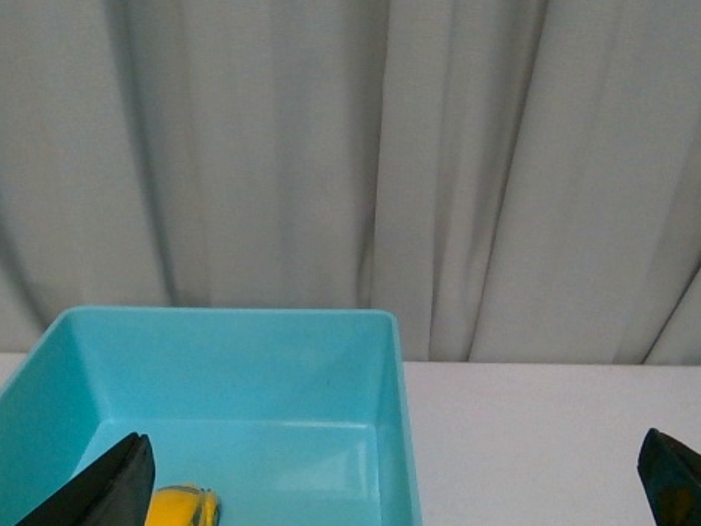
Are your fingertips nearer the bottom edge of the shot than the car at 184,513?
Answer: no
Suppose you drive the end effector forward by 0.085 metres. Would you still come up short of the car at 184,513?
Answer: yes
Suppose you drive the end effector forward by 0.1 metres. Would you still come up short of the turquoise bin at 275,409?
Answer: yes
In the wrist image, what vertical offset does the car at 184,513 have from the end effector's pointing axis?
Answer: down by 0.204 metres
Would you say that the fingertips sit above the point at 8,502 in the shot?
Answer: yes
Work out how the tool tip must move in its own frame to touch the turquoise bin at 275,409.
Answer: left by 0.053 metres, down by 0.228 metres, forward by 0.287 metres
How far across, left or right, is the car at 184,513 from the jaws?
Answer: left by 0.094 metres
